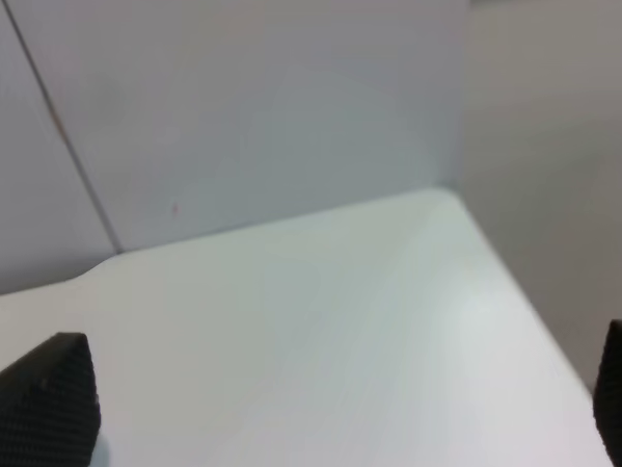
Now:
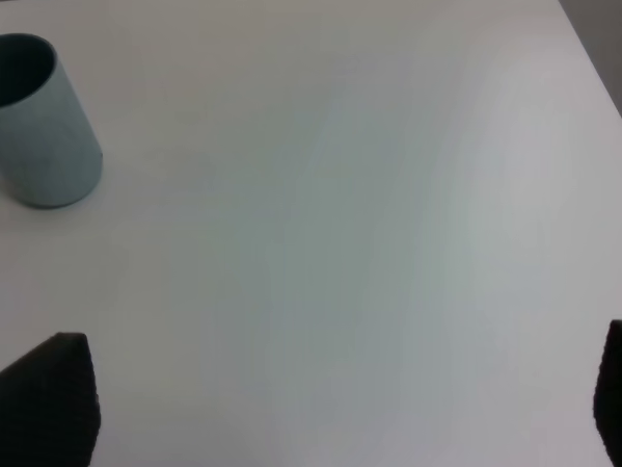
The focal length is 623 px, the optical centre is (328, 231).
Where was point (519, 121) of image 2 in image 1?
[471, 365]
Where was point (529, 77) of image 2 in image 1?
[473, 319]
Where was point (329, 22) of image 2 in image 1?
[296, 281]
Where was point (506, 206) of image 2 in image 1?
[471, 457]
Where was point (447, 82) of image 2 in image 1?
[404, 332]
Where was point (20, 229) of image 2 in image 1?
out of view
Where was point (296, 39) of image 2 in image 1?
[269, 301]
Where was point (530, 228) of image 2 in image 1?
out of view
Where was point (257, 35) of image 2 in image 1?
[235, 302]
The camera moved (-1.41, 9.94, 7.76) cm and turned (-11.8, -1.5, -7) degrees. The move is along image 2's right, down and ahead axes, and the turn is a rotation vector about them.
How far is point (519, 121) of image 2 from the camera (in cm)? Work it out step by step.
In image 1: (471, 365)
Lens distortion: small
Corrected for the turn = (471, 365) rotated by (11.8, 1.5, 7) degrees = (475, 252)
Shift in y = 252 - 121 = 131 px
Pixels from centre = 252 - 231 = 21 px
Depth = (focal length * move down - pixels from centre * move ahead) / shift = (623 * 9.94 - 21 * 7.76) / 131 = (6192.62 - 162.96) / 131 = 6029.66 / 131 = 46.0 cm
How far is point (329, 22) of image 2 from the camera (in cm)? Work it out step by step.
In image 1: (296, 281)
Lens distortion: small
Corrected for the turn = (296, 281) rotated by (11.8, 1.5, 7) degrees = (314, 149)
Shift in y = 149 - 22 = 127 px
Pixels from centre = 149 - 231 = -82 px
Depth = (focal length * move down - pixels from centre * move ahead) / shift = (623 * 9.94 - (-82) * 7.76) / 127 = (6192.62 - (-636.32)) / 127 = 6828.94 / 127 = 53.8 cm
